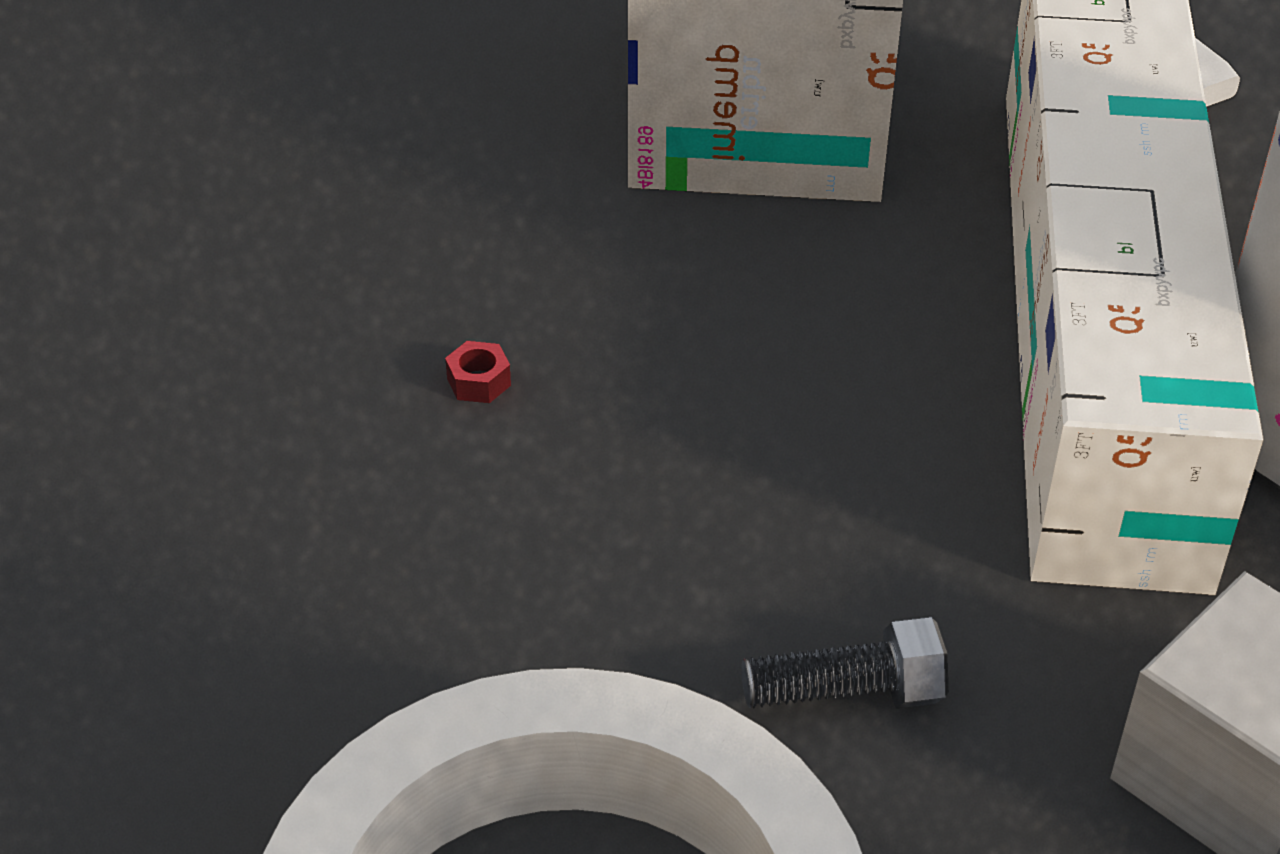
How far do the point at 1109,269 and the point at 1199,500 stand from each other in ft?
0.175

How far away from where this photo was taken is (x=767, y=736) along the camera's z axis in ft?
1.193

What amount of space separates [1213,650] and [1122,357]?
0.066 meters

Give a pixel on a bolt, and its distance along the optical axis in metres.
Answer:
[857,669], 0.391 metres

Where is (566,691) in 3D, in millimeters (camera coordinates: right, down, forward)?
(-13, 48, 371)

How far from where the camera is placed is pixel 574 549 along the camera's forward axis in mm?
428

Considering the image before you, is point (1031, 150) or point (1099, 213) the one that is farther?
point (1031, 150)

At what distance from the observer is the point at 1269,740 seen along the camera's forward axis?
35.2cm

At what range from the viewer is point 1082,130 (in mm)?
456

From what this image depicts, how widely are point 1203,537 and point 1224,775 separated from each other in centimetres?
6.2

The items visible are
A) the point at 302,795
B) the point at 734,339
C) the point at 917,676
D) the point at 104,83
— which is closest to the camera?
the point at 302,795

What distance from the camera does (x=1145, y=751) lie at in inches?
14.72

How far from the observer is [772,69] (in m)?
0.486

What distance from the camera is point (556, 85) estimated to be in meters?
0.547

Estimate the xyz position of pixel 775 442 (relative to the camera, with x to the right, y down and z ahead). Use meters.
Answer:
(0.030, 0.003, 0.451)

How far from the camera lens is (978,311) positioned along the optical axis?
482 millimetres

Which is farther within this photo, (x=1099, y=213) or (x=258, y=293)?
(x=258, y=293)

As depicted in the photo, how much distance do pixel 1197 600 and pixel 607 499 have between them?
4.91 inches

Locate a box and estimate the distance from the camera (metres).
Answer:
(1124, 301), 0.414 metres
